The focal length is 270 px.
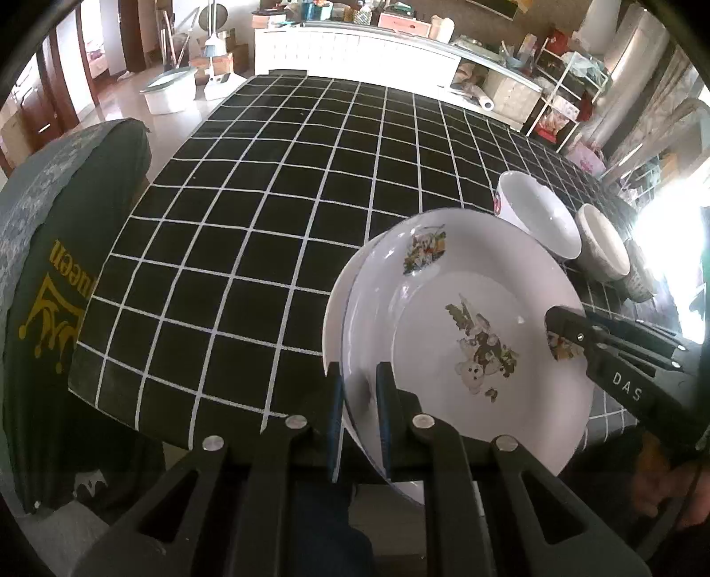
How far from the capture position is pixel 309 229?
228 mm

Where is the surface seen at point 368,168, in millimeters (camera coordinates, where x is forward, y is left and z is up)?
(276, -11, 142)

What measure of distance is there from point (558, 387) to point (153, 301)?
0.318m

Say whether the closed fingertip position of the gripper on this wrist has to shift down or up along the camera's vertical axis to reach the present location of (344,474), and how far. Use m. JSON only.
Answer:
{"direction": "down", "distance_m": 0.081}

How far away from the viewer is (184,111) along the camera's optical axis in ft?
3.165

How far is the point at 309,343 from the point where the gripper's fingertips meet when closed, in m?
0.066

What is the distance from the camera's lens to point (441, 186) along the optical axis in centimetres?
28.4

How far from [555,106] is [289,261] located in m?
1.935

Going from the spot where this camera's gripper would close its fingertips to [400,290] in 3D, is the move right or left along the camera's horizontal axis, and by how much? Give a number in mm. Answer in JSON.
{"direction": "right", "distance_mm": 24}

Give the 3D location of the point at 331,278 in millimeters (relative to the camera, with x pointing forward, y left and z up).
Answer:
(211, 21, 15)

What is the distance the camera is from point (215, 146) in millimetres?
261

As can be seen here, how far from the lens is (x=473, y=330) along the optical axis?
163mm

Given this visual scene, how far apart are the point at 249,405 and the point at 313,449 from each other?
0.373ft

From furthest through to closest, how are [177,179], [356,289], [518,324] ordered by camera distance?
[177,179], [518,324], [356,289]

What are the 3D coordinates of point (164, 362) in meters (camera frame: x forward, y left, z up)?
(0.159, 0.143, -0.048)

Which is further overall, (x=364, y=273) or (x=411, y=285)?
(x=411, y=285)

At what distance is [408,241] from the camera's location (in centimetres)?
15.1

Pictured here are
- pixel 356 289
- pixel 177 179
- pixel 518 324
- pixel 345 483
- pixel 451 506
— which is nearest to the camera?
pixel 451 506

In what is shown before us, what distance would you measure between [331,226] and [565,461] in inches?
10.15

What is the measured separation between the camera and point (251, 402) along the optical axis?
0.532 ft

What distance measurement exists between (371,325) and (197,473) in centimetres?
10.0

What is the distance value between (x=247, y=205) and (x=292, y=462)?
0.229m

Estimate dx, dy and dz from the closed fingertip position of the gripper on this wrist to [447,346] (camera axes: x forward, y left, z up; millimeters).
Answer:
(25, -54, 5)

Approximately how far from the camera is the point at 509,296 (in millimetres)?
178

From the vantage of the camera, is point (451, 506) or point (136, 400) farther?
point (136, 400)

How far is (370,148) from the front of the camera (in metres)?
0.294

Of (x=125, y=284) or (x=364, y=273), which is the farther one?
(x=125, y=284)
